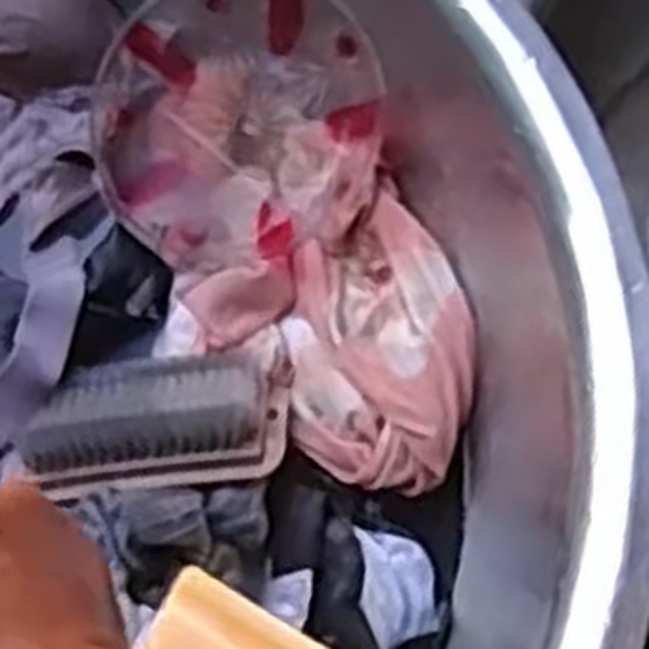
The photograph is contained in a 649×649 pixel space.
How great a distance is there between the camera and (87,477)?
0.615 meters

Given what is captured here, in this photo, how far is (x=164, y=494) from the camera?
60.7 cm

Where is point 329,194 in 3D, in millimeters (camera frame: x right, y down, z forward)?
(2, -64, 675)

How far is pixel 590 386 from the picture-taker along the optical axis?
0.565m

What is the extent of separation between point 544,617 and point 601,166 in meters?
0.190

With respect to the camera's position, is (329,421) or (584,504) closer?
(584,504)

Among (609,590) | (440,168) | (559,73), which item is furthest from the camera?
(440,168)

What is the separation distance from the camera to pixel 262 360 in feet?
2.121

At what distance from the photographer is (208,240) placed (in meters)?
0.683

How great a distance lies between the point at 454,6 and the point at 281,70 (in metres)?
0.115

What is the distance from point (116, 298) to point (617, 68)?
320mm

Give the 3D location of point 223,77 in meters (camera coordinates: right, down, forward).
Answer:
(-0.053, -0.129, 0.711)

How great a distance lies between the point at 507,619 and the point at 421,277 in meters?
0.165

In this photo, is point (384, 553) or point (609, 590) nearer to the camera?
point (609, 590)

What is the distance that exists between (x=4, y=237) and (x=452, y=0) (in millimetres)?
246

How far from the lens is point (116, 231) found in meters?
0.680

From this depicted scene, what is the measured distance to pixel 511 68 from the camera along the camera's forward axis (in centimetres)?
60.2

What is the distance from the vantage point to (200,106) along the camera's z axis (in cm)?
70.8

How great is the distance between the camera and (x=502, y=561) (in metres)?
0.603

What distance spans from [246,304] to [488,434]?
0.129 meters

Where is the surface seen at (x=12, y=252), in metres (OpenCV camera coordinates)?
(-0.154, -0.035, 0.669)

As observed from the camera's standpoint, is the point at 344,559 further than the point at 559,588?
Yes

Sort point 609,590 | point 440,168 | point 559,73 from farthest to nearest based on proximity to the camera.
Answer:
1. point 440,168
2. point 559,73
3. point 609,590
